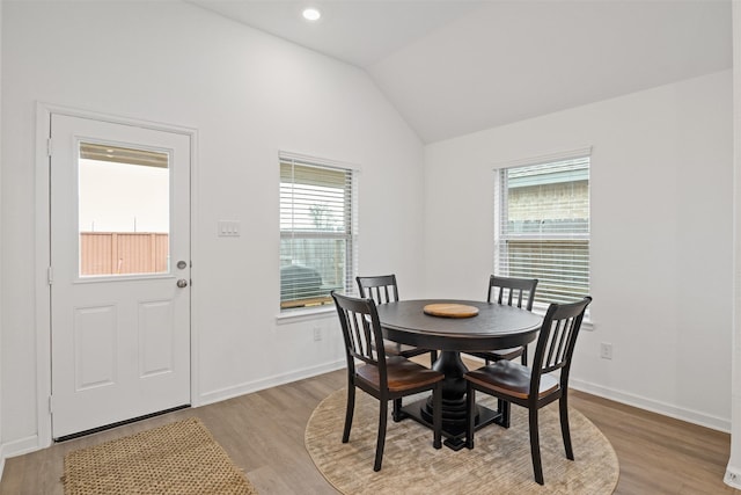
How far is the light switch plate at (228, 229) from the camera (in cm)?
319.5
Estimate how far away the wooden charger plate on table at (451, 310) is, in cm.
264.3
